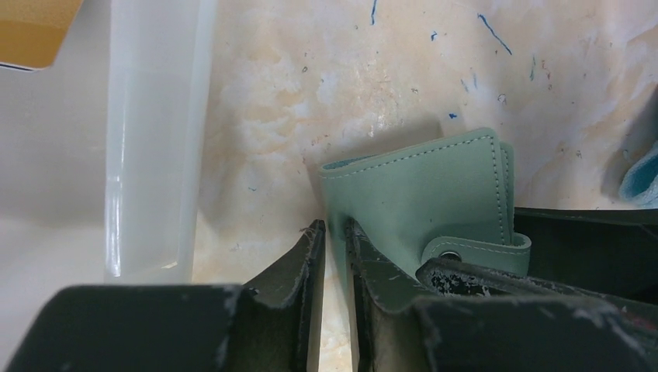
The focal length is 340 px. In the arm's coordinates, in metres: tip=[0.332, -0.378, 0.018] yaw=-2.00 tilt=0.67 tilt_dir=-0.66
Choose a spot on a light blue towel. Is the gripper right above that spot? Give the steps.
Light blue towel: pixel (638, 190)
Spot straight below the gripper: (334, 229)
Error right in the picture ≈ 0.160 m
Error up in the picture ≈ 0.012 m
Picture right, in the arm's axes = (cos(yaw), sin(yaw)) = (cos(-2.00), sin(-2.00)) = (-0.416, -0.909)
Picture up, in the arm's axes = (-sin(yaw), cos(yaw)) = (0.909, -0.416)
Move = error right × picture right + error up × picture up = 0.160 × (-0.416, -0.909) + 0.012 × (0.909, -0.416) = (-0.056, -0.150) m
Goal = tip + move = (0.332, -0.378) + (-0.056, -0.150) = (0.276, -0.528) m
Distance to move = √((-0.056)² + (-0.150)²) = 0.160 m
Lined up (within 0.02 m)? 0.160 ≥ 0.02, so no
